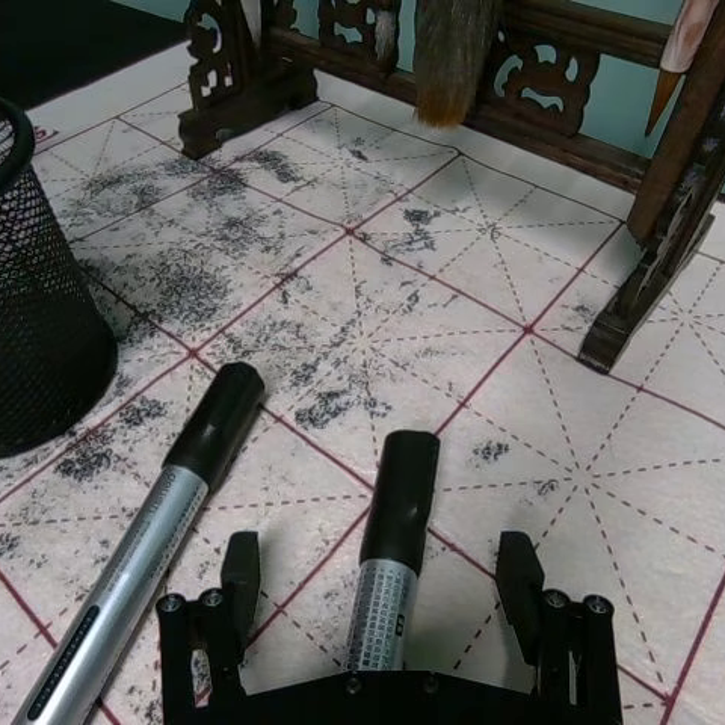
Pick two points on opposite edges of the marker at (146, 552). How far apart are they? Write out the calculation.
True size ~ 1.6 cm
Edges: (121, 539), (166, 564)
Apparent size = sqrt((166 - 121)**2 + (564 - 539)**2) = 51 px
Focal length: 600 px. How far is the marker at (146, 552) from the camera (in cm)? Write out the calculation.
Depth = focal length * true size / apparent size = 600 * 1.6 / 51 = 18.8 cm
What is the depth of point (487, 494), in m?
0.203
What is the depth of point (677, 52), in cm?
18.6
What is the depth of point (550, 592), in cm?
14.0
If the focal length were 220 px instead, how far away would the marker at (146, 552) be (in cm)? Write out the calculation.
Depth = focal length * true size / apparent size = 220 * 1.6 / 51 = 6.9 cm
